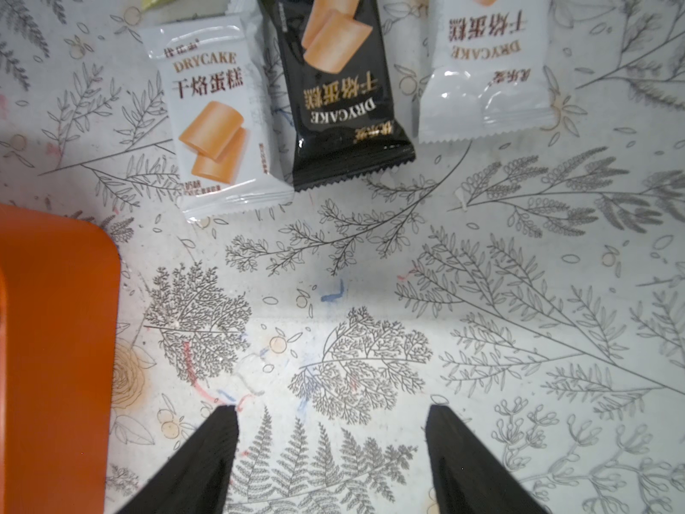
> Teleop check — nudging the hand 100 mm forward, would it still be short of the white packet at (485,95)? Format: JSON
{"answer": false}
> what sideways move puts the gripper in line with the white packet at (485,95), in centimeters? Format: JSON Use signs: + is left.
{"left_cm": -6.3}
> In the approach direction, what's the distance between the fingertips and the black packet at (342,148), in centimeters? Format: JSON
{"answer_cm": 6.8}
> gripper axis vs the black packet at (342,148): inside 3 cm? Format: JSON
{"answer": false}
